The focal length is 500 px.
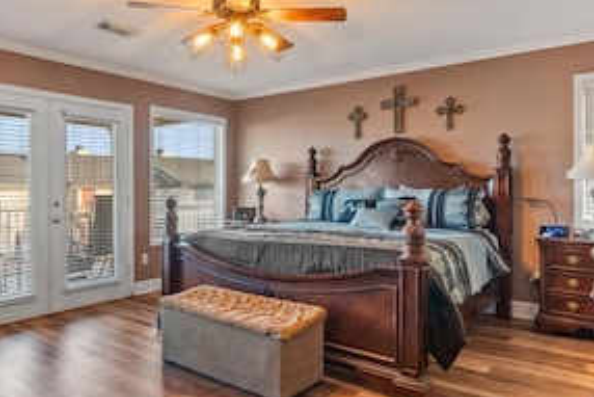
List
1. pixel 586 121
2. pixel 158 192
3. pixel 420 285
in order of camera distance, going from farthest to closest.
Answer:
pixel 158 192
pixel 586 121
pixel 420 285

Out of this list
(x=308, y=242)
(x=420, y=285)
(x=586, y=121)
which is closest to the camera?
(x=420, y=285)

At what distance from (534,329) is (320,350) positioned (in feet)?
6.89

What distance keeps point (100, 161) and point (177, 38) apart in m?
1.52

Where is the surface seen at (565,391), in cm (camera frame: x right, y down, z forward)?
(144, 105, 290)

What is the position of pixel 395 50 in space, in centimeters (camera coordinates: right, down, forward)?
(85, -133, 454)

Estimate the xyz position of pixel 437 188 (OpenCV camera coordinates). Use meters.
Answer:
(1.28, -0.10, 4.81)

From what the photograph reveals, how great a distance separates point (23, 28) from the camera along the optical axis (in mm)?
3615

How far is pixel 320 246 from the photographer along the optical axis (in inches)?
120

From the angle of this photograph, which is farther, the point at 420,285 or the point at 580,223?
the point at 580,223

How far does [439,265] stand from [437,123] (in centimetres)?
221

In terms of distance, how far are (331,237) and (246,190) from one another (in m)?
3.05

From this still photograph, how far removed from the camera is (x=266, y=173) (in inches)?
226

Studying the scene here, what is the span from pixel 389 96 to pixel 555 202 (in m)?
1.81

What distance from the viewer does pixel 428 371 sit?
3.07 m

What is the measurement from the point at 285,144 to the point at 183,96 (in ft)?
4.33

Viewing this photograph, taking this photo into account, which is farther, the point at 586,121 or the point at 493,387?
the point at 586,121

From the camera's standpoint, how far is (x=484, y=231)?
4.39 metres

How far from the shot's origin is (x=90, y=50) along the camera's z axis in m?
4.23

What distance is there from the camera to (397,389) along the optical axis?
2679mm

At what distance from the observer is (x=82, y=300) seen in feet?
14.9

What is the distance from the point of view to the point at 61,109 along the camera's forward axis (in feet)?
14.1

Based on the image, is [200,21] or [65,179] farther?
[65,179]
